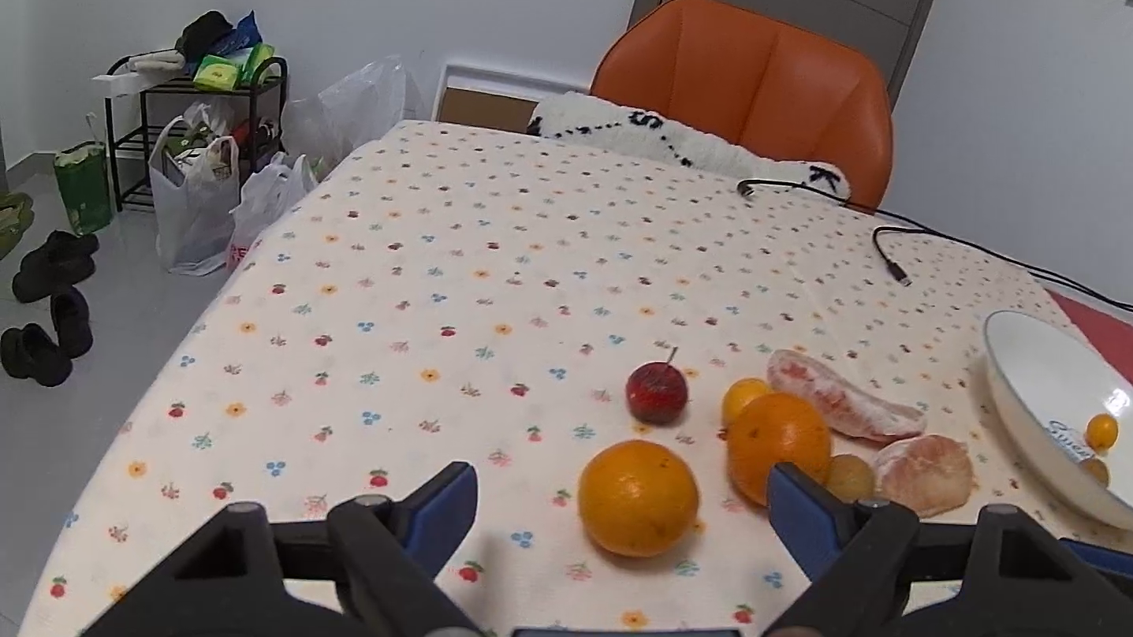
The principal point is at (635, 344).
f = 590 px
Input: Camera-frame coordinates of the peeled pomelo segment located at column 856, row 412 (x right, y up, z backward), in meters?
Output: [0.106, -0.036, -0.254]
